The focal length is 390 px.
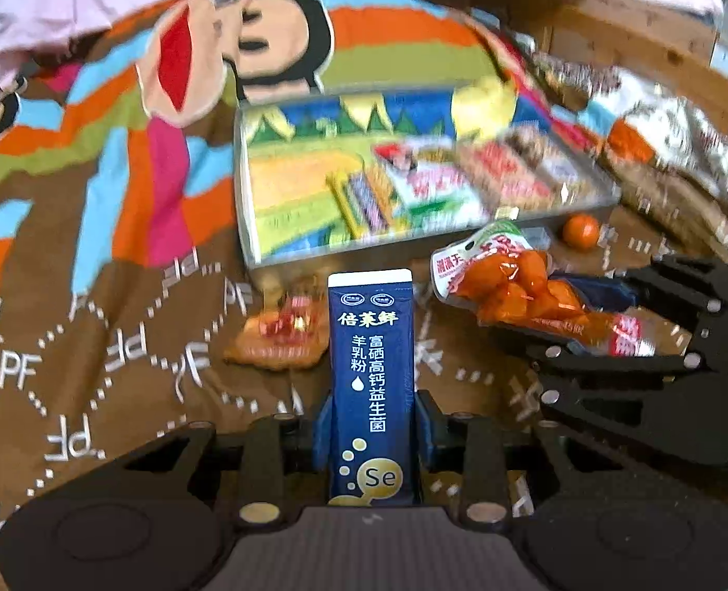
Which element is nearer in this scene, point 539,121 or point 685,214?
point 685,214

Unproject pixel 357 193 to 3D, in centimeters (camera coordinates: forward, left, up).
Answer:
(31.9, 0.5, 8.6)

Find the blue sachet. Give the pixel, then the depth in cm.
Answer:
[371,363], 13.2 cm

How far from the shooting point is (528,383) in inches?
8.40

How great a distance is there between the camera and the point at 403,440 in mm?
126

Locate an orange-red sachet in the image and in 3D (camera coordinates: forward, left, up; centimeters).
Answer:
(280, 337), at (22.9, 5.1, -2.5)

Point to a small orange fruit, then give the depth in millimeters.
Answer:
(580, 231), 285 millimeters

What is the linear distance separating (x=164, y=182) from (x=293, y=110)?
0.187 meters

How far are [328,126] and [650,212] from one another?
35.8 centimetres

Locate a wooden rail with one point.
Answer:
(631, 24)

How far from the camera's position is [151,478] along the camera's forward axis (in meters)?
0.064

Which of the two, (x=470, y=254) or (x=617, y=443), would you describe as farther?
(x=470, y=254)

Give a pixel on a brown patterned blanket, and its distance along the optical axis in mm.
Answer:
[58, 311], 206 mm

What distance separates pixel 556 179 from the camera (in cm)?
32.3

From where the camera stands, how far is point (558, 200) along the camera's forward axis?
0.317 m

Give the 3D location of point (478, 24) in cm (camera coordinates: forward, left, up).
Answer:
(51.2, -18.8, 46.0)

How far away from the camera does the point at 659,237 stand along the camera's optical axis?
0.960ft

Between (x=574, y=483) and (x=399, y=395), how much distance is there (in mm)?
75

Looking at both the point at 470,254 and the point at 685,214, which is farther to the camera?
the point at 685,214

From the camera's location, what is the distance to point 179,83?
355 millimetres

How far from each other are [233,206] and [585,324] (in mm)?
267

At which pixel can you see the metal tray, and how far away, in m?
[246, 237], 0.273 m

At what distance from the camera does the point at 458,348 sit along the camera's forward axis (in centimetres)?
23.0
